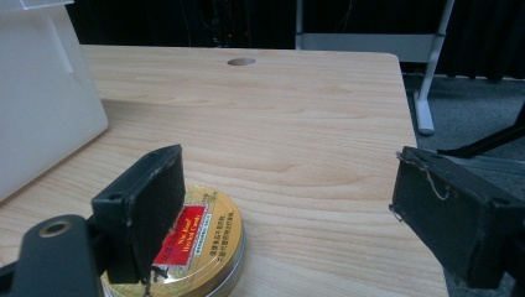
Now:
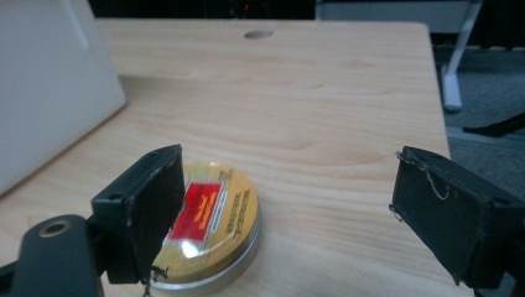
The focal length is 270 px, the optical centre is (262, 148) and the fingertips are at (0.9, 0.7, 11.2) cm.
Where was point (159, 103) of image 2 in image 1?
[141, 127]
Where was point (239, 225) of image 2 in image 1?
[223, 248]
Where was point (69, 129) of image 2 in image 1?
[48, 153]
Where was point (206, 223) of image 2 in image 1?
[190, 246]
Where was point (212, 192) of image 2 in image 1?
[196, 215]
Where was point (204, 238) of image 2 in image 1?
[188, 261]
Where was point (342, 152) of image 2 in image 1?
[323, 174]
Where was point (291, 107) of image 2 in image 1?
[273, 130]
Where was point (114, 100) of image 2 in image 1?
[96, 124]
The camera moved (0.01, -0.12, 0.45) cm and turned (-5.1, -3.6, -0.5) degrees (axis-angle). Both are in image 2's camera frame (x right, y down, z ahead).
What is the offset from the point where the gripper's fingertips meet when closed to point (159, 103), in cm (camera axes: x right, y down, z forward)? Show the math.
Same point in image 1: (141, 127)
Lens distortion: small
Corrected for the turn = (141, 127) rotated by (5.1, 3.6, 0.5) degrees = (160, 102)
Shift in x = 160 - 159 = 1 px, too small to triangulate
Depth: about 28.1 cm
Right of the camera = (x - centre x) * depth / focal length = (159 - 262) * 28.1 / 270 = -10.7 cm
Down from the camera = (y - centre y) * depth / focal length = (103 - 148) * 28.1 / 270 = -4.7 cm
Offset = (right, down, depth) - fingertips = (-10.7, -4.7, 28.1) - (0.9, 0.7, 11.2) = (-11.6, -5.4, 16.9) cm
Between the fingers? no
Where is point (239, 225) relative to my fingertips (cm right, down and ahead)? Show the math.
Same point in image 1: (223, 248)
Lens distortion: small
Corrected for the turn = (223, 248) rotated by (5.1, 3.6, 0.5) degrees = (240, 221)
Shift in y = 221 - 225 = -4 px, too small to triangulate
Depth: about 12.6 cm
Right of the camera = (x - centre x) * depth / focal length = (239 - 262) * 12.6 / 270 = -1.1 cm
Down from the camera = (y - centre y) * depth / focal length = (225 - 148) * 12.6 / 270 = 3.6 cm
Offset = (right, down, depth) - fingertips = (-1.1, 3.6, 12.6) - (0.9, 0.7, 11.2) = (-2.0, 2.9, 1.4) cm
Between the fingers? no
